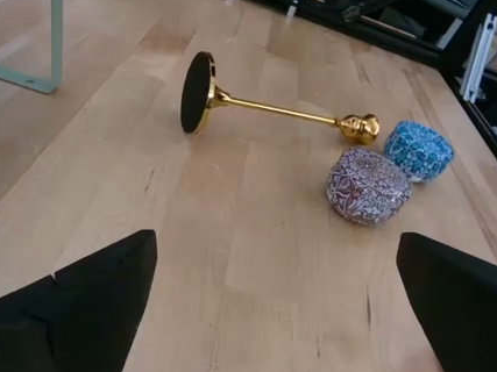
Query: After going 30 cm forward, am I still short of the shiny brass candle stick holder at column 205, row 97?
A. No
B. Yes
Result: A
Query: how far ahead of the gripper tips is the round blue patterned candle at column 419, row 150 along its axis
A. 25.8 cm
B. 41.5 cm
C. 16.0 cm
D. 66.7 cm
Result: A
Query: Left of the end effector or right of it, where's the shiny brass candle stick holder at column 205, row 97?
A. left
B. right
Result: A
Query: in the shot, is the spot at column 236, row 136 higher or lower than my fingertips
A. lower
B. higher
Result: B
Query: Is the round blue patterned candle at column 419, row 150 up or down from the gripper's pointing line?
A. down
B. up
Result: A
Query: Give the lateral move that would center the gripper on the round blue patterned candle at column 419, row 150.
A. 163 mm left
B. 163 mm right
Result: B
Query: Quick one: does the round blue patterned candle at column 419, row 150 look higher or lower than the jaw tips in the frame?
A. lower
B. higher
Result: B
